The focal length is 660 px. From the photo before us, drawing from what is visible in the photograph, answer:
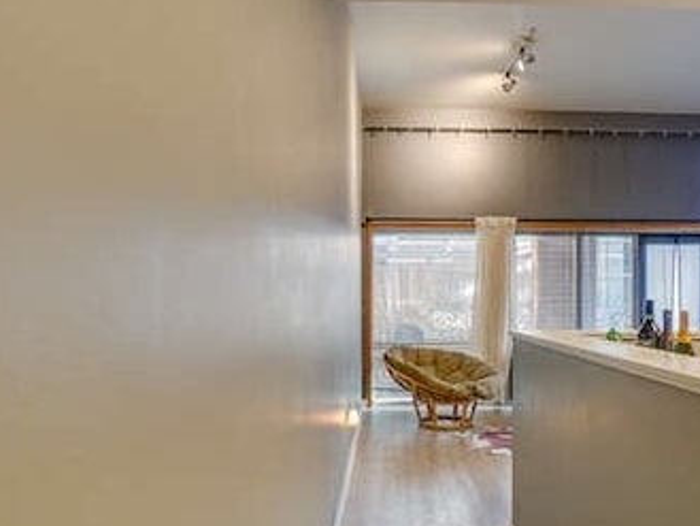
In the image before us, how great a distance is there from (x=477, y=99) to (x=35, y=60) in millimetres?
6595

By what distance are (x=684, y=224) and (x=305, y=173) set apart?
235 inches

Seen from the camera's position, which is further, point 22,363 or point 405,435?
point 405,435

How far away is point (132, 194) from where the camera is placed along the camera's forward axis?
80 cm

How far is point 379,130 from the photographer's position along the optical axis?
7220 millimetres

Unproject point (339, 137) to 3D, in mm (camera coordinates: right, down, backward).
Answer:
(-38, -707, -3901)

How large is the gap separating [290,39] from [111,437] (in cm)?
152

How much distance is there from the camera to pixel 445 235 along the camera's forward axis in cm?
722

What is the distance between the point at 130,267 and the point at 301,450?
1.47 meters

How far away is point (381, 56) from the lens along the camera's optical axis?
5.61m

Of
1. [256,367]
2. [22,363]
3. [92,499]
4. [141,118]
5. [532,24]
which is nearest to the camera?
[22,363]

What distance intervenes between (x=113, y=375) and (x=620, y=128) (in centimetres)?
727

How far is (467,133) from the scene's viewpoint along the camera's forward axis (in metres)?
7.17

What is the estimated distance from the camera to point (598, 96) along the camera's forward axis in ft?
21.7

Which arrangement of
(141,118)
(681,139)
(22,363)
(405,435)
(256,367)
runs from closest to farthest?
(22,363), (141,118), (256,367), (405,435), (681,139)

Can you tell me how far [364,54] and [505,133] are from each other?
7.27ft

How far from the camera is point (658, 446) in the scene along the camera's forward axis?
4.88ft

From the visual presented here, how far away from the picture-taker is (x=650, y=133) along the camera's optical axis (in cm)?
701

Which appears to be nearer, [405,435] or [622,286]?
[405,435]

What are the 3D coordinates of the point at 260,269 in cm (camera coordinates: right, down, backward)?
(-19, 2, -151)

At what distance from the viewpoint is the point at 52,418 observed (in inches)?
23.8

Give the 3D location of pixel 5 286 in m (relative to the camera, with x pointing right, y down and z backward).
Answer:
(-0.25, 0.02, -0.54)
